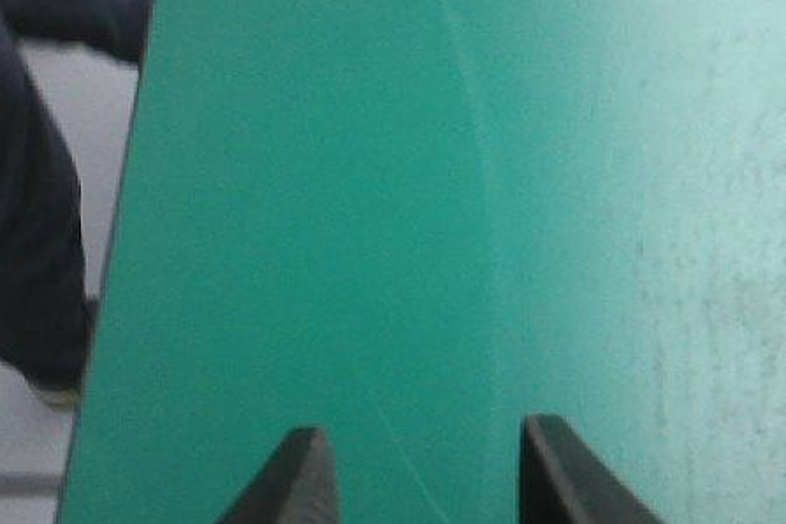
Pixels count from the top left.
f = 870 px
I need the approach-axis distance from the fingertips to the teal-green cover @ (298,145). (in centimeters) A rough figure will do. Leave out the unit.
34

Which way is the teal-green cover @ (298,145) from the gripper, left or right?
left

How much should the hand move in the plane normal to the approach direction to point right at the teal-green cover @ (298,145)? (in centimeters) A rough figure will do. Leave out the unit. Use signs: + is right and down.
[-6, 3]

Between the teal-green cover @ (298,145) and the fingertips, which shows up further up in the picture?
the teal-green cover @ (298,145)

